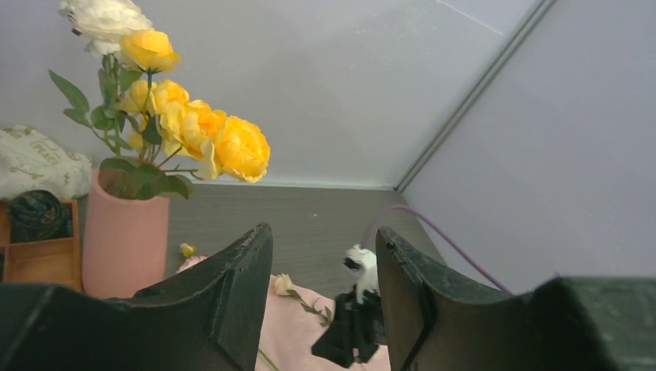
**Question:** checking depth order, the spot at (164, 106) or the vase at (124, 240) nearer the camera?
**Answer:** Going with the spot at (164, 106).

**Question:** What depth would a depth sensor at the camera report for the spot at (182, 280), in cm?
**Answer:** Roughly 8.2 cm from the viewpoint.

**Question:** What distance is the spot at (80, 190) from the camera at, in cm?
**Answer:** Estimated at 65.2 cm.

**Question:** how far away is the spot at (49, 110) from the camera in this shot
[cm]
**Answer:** It's about 60.8 cm away.

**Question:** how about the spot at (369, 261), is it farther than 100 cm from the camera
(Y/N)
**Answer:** N

